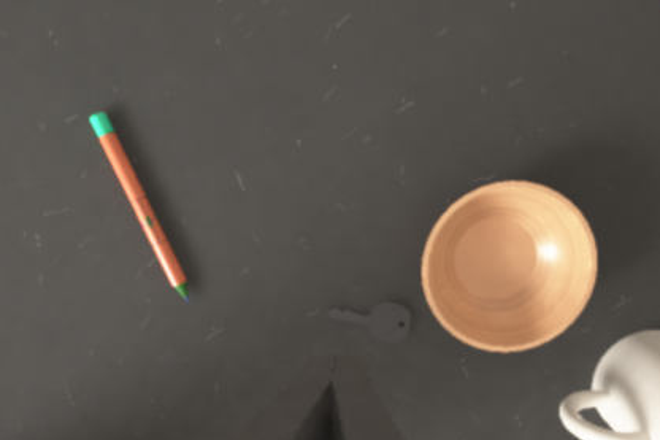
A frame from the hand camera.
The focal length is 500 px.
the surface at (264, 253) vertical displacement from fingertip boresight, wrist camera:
up 2.6 cm
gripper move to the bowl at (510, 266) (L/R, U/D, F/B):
right 9.9 cm, then up 1.8 cm, then forward 14.9 cm
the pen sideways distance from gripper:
left 12.7 cm
